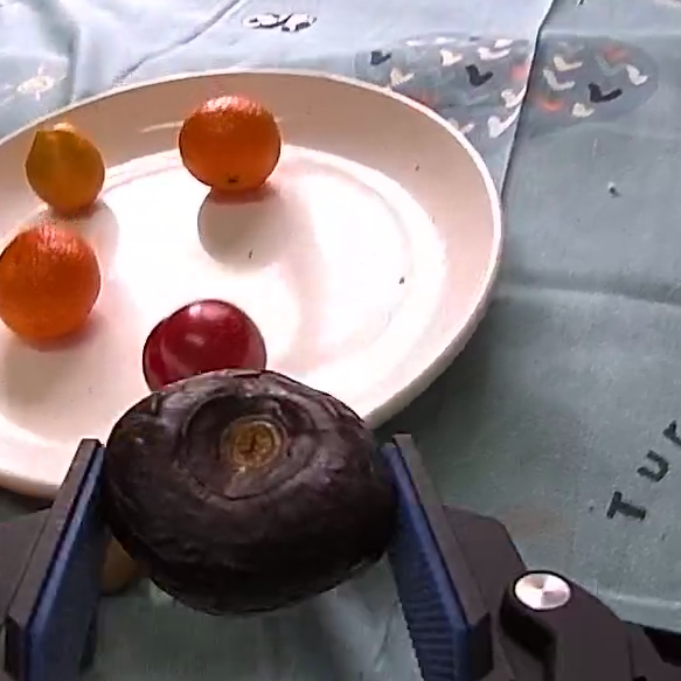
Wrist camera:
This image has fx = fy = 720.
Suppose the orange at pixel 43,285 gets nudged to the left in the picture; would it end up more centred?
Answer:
no
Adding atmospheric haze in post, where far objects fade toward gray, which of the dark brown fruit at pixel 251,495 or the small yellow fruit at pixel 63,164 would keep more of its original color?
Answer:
the dark brown fruit
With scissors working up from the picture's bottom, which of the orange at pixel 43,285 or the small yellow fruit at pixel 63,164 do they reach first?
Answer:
the orange
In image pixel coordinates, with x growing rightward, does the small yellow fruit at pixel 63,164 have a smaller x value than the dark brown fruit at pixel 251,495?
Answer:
yes
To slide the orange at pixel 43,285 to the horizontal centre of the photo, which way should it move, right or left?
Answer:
right
